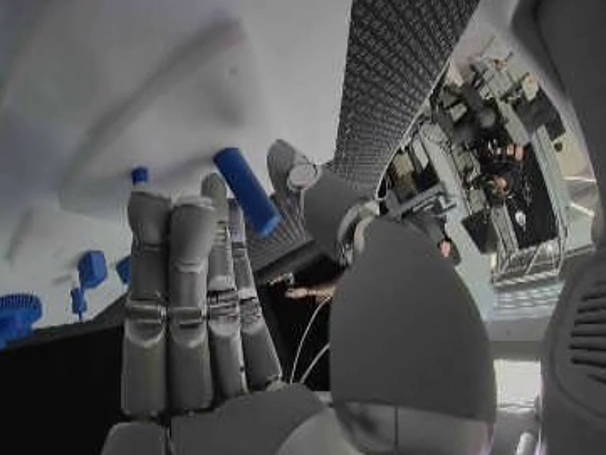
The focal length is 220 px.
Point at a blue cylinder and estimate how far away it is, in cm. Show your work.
Position in the image: (262, 215)
Endpoints: (223, 149), (272, 231)
Apparent size = √((272 - 223)² + (231 - 149)²) = 96 px
Physical size ≈ 4.7 cm
Depth = focal length · physical size / apparent size = 220 · 4.7 / 96 = 10.8 cm
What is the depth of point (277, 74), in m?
0.097
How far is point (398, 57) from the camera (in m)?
0.123
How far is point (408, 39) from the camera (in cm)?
10.9
